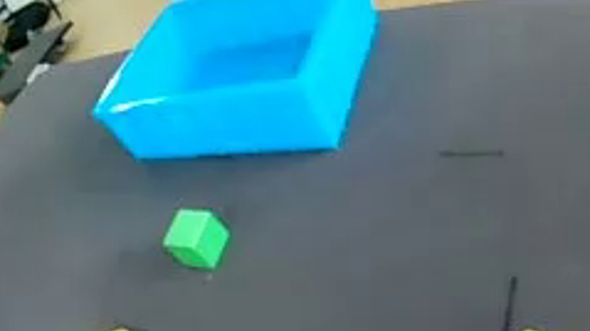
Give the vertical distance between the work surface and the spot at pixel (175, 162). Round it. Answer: about 0.00 m
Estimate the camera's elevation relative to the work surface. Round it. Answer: about 0.27 m
